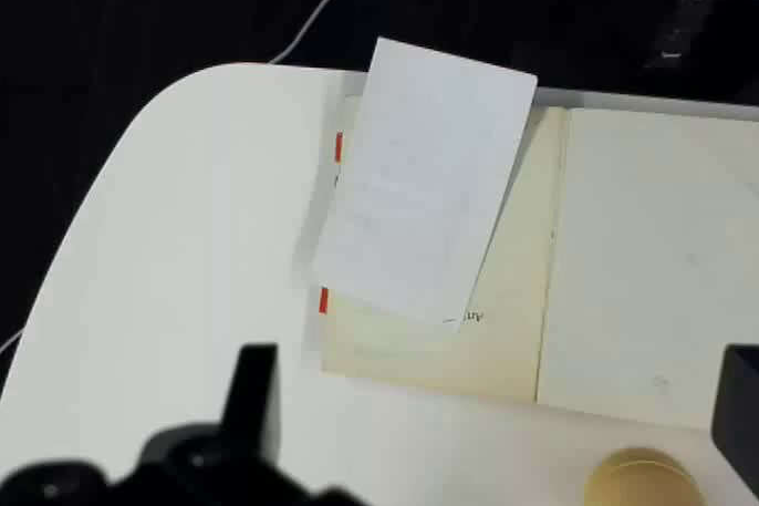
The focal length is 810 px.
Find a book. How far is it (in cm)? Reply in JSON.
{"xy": [643, 243], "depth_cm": 63.2}
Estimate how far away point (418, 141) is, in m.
0.668
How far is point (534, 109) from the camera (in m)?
0.648
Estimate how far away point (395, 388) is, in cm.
72.6
